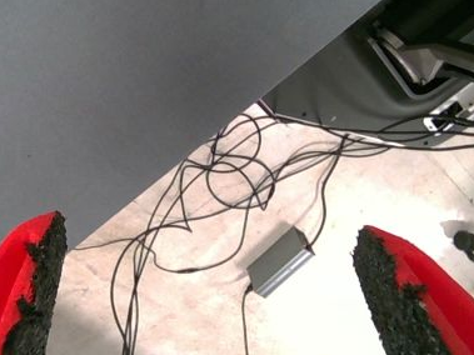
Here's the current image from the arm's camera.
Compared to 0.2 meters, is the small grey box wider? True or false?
False.
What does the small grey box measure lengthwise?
0.22 meters.
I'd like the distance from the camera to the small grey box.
1.43 meters.
